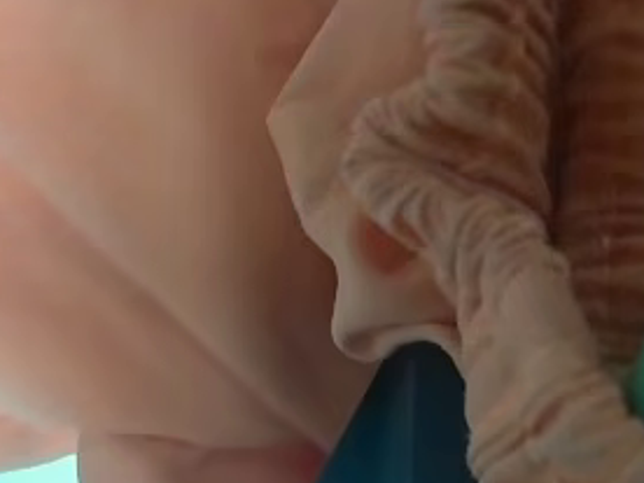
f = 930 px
Measured from the camera, the farther of pixel (425, 248) and pixel (68, 64) is pixel (68, 64).
In the real scene, pixel (425, 248) and pixel (183, 106) are separated by 4 cm, point to point.
In camera coordinates, pixel (498, 379) has a depth of 6 cm.
Between pixel (246, 24) and pixel (383, 145), the one that lies farther from the camera is pixel (246, 24).
As the crow flies, pixel (246, 24) to pixel (498, 379) is 5 cm.
The camera depth at pixel (178, 274) is 9 cm.
The Euclidean distance from pixel (68, 64) to pixel (383, 145) measures 5 cm.
The camera's distance to pixel (183, 106) comes out to 10 cm.
